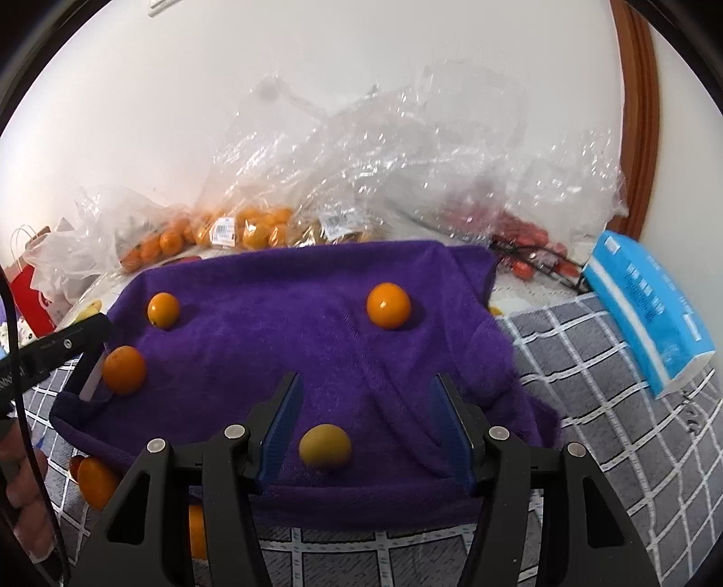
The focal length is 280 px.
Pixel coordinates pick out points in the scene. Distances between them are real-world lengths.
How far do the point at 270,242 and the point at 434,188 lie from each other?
0.647 feet

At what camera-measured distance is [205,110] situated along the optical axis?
11.78 inches

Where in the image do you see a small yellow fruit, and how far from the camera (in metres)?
(325, 448), 0.120 metres

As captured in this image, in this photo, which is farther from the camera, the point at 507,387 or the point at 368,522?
the point at 507,387

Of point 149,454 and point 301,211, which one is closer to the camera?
point 149,454

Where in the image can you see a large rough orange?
(124, 370)

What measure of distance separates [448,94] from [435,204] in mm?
122

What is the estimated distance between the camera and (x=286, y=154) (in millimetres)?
303

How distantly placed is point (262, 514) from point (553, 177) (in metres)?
0.43

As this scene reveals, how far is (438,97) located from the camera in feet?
0.48

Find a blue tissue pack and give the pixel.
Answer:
(650, 306)

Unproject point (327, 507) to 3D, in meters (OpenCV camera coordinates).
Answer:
(-0.016, 0.081, 0.091)

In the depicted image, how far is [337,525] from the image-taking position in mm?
93

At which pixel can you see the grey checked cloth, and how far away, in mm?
[588,361], 162 mm

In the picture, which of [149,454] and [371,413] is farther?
[371,413]

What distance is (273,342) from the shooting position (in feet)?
0.66

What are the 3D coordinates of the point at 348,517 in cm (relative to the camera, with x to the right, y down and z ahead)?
(-0.8, 8.8, 9.2)

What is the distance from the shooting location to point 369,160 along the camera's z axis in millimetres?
257

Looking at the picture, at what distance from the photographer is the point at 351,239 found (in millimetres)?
287

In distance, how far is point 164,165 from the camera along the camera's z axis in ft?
1.15

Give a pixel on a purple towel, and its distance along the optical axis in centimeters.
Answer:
(293, 280), 25.4 centimeters

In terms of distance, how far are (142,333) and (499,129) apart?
37.7 cm
